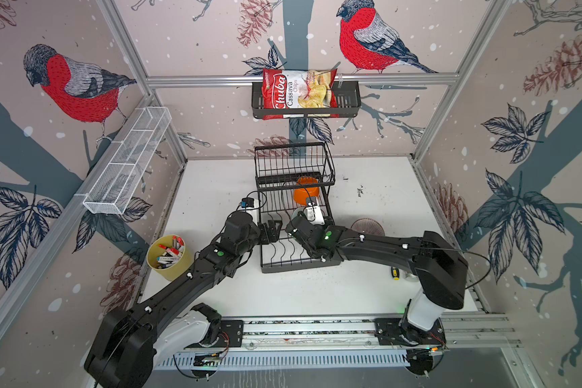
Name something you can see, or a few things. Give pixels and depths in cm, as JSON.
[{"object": "white wire mesh shelf", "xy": [146, 130], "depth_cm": 89.7}]
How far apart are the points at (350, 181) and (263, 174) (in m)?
0.403
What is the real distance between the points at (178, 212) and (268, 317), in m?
0.564
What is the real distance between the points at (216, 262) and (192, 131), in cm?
76.3
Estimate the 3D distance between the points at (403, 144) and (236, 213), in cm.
95.1
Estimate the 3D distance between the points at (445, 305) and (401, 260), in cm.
11.6
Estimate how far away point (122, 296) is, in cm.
82.5
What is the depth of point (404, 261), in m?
0.476
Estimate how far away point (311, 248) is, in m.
0.663
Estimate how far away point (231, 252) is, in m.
0.632
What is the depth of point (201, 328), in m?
0.611
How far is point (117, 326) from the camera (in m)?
0.409
